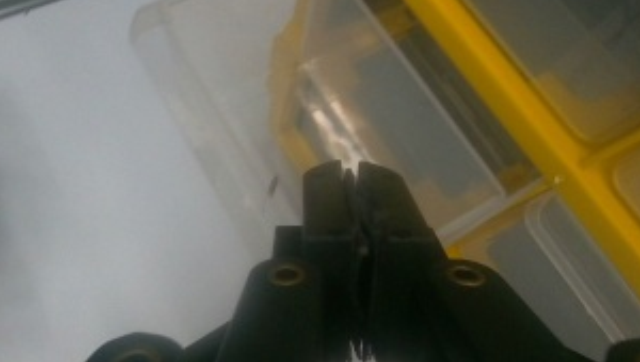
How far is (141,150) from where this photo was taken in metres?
0.34

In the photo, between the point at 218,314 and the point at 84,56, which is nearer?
the point at 218,314

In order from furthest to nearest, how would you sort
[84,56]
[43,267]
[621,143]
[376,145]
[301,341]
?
[84,56], [43,267], [376,145], [621,143], [301,341]

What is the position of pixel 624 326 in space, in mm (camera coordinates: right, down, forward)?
(94, 45, 146)

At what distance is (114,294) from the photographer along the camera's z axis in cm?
30.2

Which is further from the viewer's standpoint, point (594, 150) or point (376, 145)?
point (376, 145)

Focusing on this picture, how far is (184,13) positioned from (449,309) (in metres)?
0.15

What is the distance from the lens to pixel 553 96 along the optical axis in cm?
14.1

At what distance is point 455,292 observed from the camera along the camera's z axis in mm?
69

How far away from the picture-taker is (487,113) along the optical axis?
16.6cm

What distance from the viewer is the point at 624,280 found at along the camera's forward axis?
14.1 cm

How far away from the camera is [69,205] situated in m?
0.32

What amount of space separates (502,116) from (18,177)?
1.043ft

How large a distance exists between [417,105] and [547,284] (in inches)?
3.35

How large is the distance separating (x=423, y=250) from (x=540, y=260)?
0.396 ft

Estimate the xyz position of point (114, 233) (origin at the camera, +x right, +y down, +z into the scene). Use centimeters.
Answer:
(-14.3, 3.6, 31.5)

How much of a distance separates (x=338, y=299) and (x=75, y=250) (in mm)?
284

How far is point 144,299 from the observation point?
0.998ft

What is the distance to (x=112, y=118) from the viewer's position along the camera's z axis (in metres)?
0.34

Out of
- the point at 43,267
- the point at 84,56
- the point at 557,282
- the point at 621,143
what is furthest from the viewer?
the point at 84,56

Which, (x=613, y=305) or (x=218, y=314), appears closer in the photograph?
(x=613, y=305)

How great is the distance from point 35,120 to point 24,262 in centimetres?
10.6

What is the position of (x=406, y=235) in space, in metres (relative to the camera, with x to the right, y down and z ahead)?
(0.015, 0.009, 0.079)
